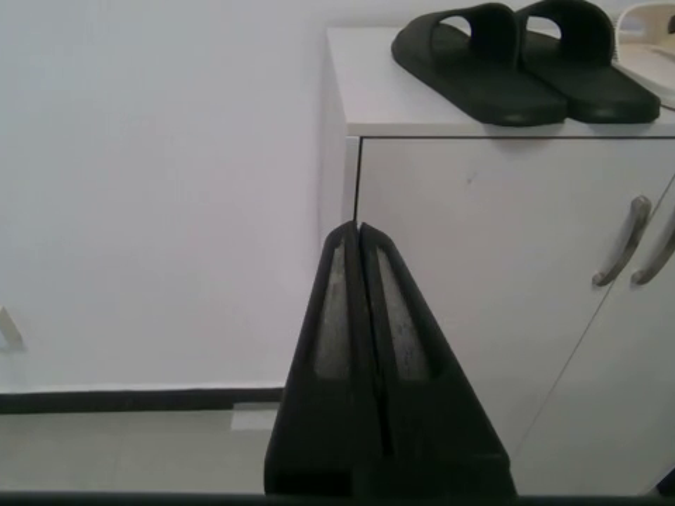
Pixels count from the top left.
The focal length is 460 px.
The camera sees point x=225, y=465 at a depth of 0.81 metres.
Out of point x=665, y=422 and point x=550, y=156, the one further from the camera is point x=665, y=422.
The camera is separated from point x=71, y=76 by 0.50 metres.
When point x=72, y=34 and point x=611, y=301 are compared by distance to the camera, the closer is point x=611, y=301.
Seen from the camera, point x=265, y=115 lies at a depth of 0.54 metres.
